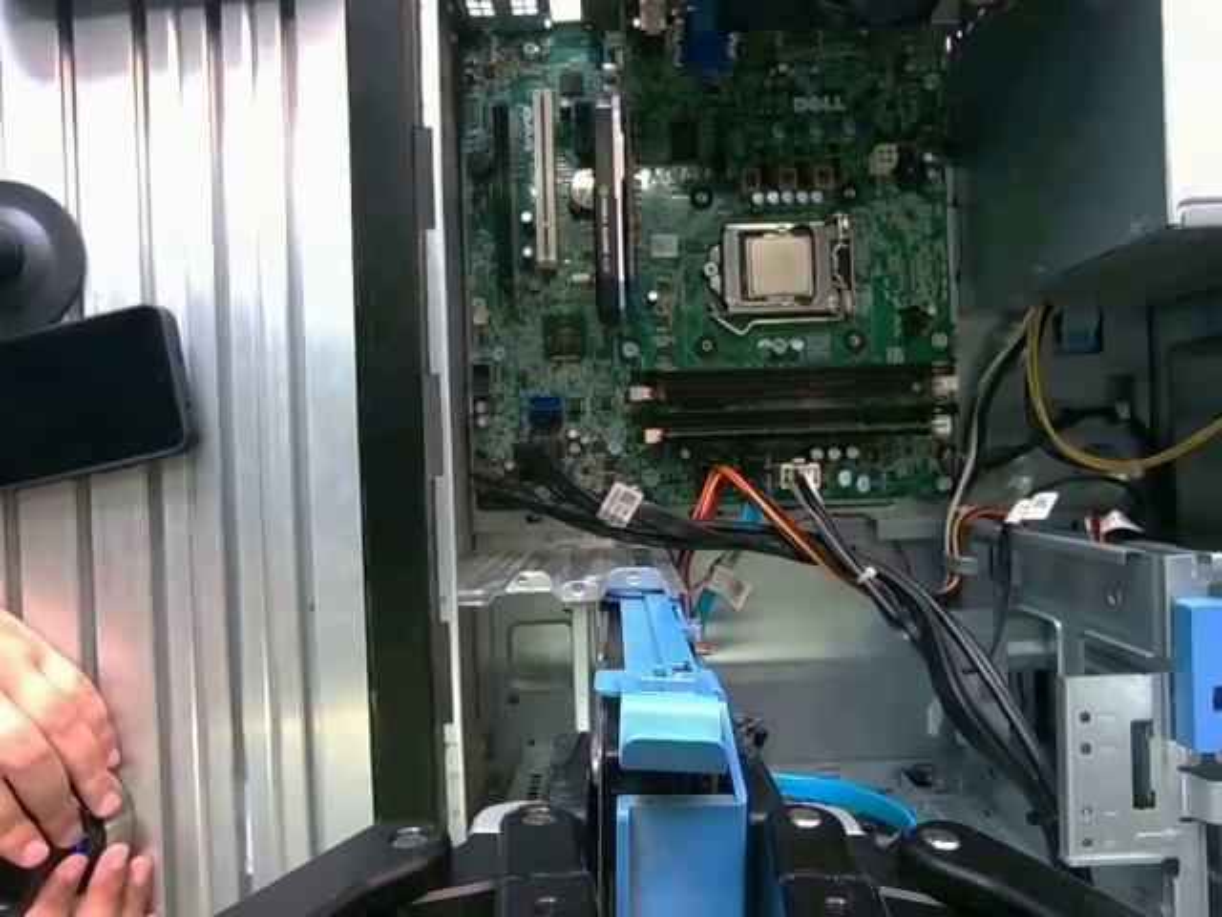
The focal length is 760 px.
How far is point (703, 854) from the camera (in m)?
0.118
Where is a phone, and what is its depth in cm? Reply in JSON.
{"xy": [96, 400], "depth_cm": 38.8}
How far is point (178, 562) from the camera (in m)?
0.398
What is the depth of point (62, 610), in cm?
39.9
